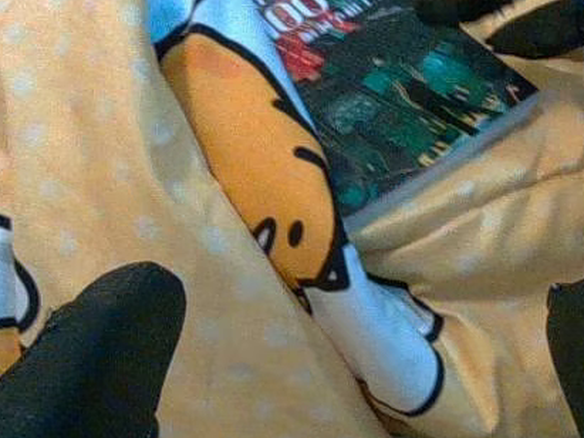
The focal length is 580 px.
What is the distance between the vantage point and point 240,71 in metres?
0.273

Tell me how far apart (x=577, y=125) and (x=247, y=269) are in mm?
186

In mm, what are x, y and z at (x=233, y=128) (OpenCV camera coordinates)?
(-26, -40, 265)

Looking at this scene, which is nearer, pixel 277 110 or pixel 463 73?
pixel 277 110

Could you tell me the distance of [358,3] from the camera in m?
0.342

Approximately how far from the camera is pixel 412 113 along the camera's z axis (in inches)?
11.84

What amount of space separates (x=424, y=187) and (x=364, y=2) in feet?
0.417

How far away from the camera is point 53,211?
0.264 metres

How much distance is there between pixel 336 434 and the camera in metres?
0.284

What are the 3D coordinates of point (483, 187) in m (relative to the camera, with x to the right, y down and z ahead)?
(0.095, -0.015, 0.286)

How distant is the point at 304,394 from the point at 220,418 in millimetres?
41

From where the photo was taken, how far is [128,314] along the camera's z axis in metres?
0.081

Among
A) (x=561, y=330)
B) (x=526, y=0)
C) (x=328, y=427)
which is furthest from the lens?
(x=526, y=0)

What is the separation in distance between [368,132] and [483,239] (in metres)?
0.079

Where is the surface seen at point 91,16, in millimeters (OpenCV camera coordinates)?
(-86, -87, 260)

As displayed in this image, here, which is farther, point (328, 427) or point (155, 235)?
point (328, 427)

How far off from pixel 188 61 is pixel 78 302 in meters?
0.211

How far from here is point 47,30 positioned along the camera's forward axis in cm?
27.0

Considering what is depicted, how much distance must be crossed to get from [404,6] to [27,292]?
251mm

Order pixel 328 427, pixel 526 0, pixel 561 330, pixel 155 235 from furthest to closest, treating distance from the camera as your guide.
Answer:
pixel 526 0
pixel 328 427
pixel 155 235
pixel 561 330

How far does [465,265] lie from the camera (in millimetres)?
292

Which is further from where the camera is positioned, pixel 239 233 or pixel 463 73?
pixel 463 73

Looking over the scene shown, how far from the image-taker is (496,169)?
0.946ft
